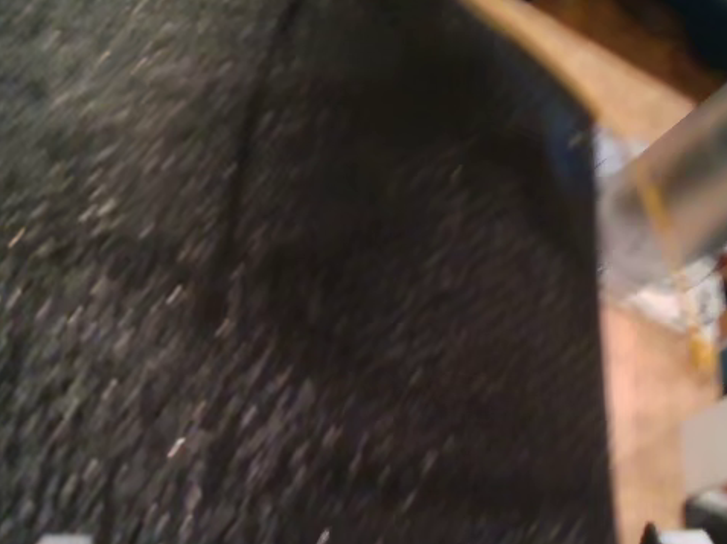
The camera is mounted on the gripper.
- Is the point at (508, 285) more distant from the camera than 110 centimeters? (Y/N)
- N
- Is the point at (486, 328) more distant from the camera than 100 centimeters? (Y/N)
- N
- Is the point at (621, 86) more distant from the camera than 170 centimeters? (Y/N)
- N
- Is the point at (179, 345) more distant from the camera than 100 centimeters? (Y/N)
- N
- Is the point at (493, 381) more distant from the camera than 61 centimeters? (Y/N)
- N
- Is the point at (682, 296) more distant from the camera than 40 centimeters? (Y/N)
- Y
